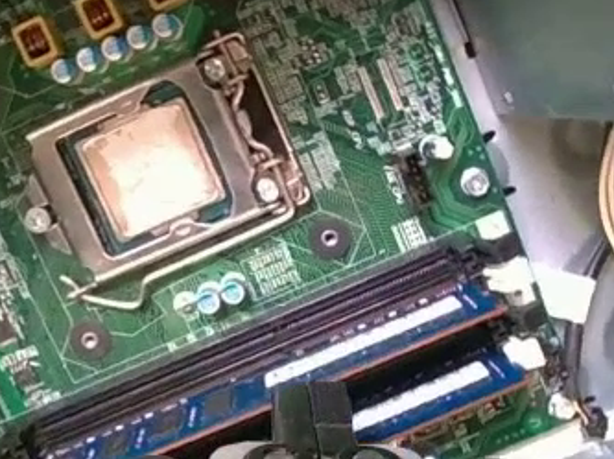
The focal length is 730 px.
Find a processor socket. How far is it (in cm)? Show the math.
Position in the image: (172, 168)
Edges: (48, 237), (279, 123)
Span in pixels = √((279 − 48)² + (237 − 123)²) = 258 px
True span ≈ 7.2 cm
Distance from the camera = focal length × true span ÷ span in pixels = 730 × 7.2 ÷ 258 = 20.4 cm
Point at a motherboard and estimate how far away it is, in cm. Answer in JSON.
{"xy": [61, 94], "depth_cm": 20.0}
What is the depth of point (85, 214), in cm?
20.0
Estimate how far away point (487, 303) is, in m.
0.186
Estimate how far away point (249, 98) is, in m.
0.200
